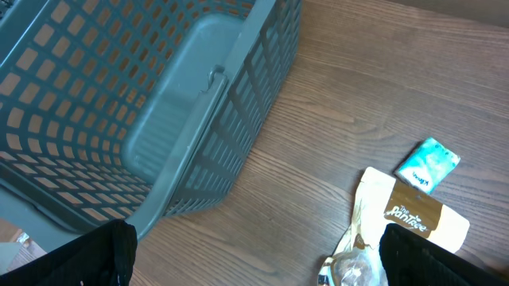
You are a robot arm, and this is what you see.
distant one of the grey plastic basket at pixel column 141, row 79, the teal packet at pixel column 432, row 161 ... The grey plastic basket.
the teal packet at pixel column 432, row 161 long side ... 7.5 cm.
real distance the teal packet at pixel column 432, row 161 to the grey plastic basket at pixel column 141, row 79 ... 49.8 cm.
